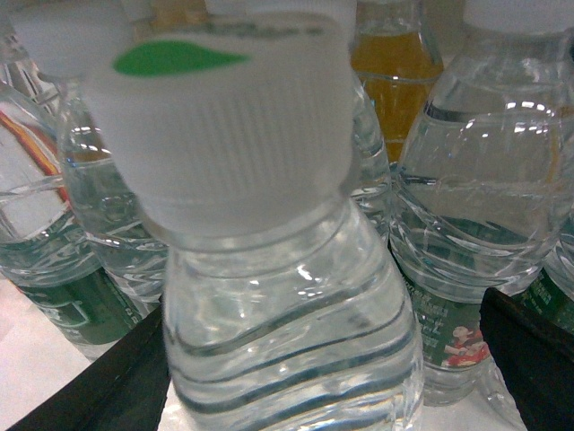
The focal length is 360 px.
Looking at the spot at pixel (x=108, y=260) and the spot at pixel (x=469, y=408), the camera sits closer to the spot at pixel (x=108, y=260).
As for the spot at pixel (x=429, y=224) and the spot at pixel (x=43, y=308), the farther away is the spot at pixel (x=43, y=308).
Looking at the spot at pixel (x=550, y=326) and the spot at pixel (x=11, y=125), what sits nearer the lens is the spot at pixel (x=550, y=326).
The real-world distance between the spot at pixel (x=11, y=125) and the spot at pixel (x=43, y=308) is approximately 9.9 centimetres.
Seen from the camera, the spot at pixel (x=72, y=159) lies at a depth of 13.0 centimetres.
